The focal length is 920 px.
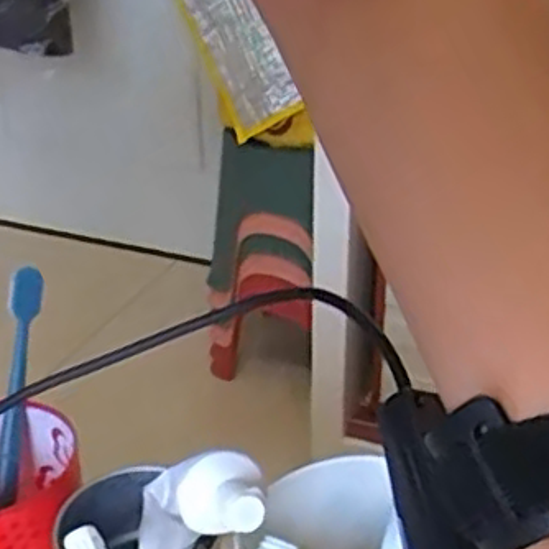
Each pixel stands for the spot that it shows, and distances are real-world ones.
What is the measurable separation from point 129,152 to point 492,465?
160.6 cm

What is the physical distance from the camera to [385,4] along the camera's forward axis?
0.228 metres

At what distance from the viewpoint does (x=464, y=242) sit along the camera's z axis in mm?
226

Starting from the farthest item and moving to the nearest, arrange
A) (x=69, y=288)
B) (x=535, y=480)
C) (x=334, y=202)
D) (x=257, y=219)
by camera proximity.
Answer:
(x=69, y=288), (x=257, y=219), (x=334, y=202), (x=535, y=480)

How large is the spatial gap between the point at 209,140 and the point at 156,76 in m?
0.156

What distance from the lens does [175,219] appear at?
68.97 inches

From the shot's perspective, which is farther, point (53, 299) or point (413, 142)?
point (53, 299)

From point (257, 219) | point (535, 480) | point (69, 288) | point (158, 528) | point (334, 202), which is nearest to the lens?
point (535, 480)

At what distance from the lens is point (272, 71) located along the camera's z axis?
48.06 inches

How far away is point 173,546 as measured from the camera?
374 millimetres

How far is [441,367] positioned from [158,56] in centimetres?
151.6

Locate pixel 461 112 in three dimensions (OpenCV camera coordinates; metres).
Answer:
(0.045, -0.039, 0.222)

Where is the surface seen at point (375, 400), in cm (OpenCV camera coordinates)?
(12.4, 15.5, 113.4)

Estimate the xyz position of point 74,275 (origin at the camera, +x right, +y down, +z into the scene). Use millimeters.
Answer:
(-415, 1, 1893)

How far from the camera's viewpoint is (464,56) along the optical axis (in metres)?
0.222

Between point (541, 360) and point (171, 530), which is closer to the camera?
point (541, 360)

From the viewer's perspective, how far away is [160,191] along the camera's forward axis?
5.762ft

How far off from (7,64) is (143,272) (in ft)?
1.583

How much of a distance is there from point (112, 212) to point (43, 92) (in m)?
0.267

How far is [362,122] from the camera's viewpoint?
240 millimetres

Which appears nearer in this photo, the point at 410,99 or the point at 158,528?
the point at 410,99

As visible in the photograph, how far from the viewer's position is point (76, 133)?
1788mm

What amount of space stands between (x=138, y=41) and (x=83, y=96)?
0.554ft
